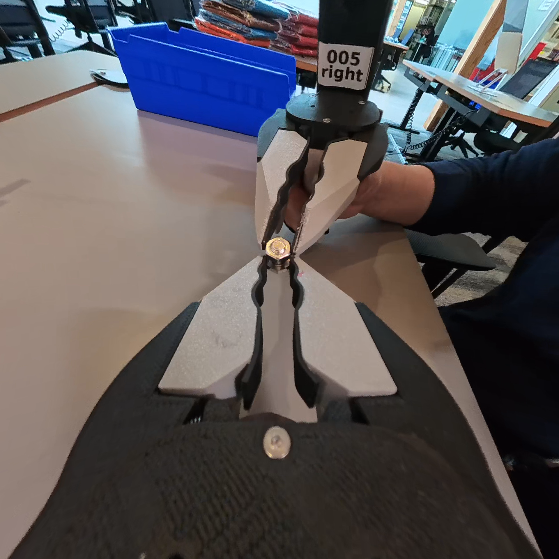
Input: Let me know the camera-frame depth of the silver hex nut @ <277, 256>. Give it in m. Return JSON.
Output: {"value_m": 0.125}
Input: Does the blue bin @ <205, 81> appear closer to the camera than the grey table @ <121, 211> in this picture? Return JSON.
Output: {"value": false}
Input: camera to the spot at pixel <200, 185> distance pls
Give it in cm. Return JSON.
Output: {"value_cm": 31.4}
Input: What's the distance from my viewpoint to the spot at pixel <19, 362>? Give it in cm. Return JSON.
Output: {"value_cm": 15.0}
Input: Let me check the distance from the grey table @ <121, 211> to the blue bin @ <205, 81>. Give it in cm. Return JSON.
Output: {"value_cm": 28.9}
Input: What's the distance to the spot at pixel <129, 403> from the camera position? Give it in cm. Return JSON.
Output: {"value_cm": 6.1}
